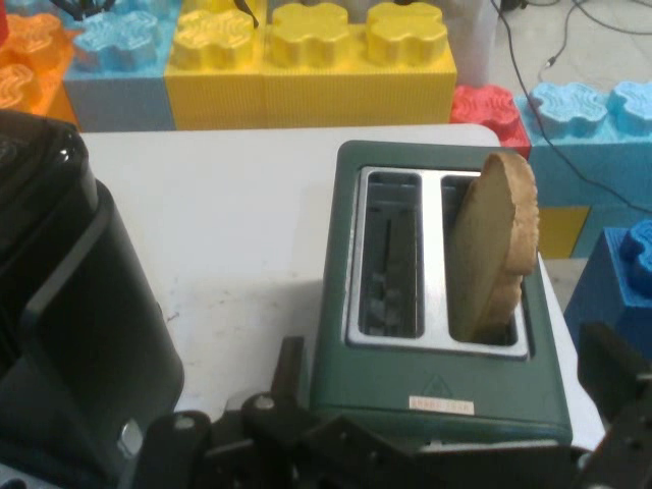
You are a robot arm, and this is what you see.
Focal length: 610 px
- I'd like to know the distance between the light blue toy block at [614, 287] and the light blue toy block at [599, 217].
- Close to 369 millimeters.
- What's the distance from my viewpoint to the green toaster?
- Looks like 308 millimeters.
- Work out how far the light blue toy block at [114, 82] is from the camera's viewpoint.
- It's 938 millimeters away.
